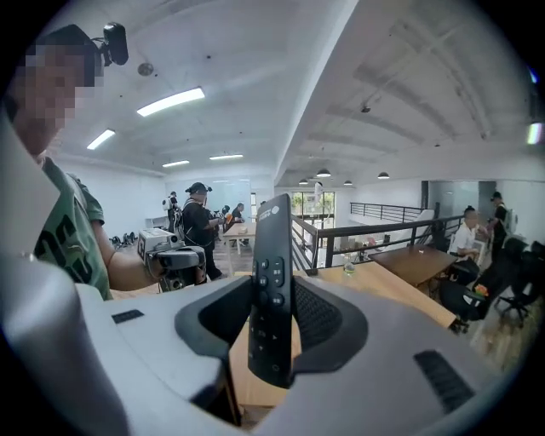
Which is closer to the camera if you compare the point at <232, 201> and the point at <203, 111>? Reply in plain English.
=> When the point at <232, 201> and the point at <203, 111> are compared by distance to the camera, the closer is the point at <203, 111>.
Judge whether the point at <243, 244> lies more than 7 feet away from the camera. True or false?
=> True.
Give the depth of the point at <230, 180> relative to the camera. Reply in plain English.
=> The distance from the camera to the point at <230, 180> is 16.7 feet.
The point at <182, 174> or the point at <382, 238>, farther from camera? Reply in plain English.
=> Seen from the camera, of the point at <182, 174> and the point at <382, 238> the further one is the point at <382, 238>.
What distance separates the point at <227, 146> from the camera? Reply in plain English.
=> The point at <227, 146> has a depth from the camera of 15.6 feet.
